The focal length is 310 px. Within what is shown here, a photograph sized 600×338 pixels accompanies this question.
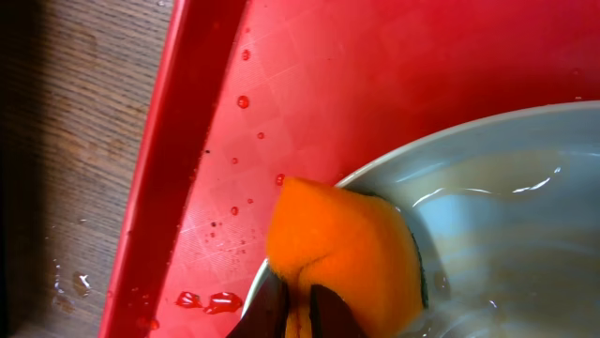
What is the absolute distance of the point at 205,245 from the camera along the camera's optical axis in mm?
119

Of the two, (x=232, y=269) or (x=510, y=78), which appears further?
(x=232, y=269)

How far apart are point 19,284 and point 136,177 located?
4.44 inches

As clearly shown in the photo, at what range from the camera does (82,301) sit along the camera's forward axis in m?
0.144

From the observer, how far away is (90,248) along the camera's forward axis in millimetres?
135

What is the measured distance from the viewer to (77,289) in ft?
0.468

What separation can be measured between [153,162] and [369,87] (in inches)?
2.89

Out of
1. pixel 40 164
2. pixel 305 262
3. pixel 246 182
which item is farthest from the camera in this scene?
pixel 40 164

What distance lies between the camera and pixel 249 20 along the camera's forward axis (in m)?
0.096

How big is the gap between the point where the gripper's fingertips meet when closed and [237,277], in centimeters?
3.5

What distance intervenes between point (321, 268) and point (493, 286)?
0.192 ft

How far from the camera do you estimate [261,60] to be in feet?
0.322

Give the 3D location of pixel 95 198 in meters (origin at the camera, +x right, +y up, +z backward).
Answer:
(-0.087, -0.012, -0.128)

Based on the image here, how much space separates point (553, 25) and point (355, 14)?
2.07 inches

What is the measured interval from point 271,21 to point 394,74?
0.041 metres

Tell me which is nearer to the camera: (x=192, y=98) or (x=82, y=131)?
(x=192, y=98)

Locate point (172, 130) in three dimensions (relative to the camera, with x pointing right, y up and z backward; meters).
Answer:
(-0.042, 0.013, -0.099)

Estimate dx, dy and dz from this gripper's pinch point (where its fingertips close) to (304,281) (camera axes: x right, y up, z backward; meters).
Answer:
(0.002, 0.005, 0.016)

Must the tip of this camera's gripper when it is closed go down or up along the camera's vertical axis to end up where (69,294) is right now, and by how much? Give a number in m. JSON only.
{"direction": "down", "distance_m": 0.026}

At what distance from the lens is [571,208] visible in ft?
0.278

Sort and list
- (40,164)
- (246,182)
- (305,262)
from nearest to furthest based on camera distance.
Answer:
(305,262) → (246,182) → (40,164)

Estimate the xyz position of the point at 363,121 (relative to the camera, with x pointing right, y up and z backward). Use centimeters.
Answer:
(2.0, 1.5, -9.6)

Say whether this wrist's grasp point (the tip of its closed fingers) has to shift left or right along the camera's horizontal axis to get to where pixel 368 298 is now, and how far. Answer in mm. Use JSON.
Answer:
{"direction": "right", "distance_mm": 19}

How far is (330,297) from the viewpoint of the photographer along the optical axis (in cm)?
7.0

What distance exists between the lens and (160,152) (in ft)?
0.326

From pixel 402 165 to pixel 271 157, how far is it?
4.3 centimetres

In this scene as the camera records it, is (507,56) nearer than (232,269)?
Yes
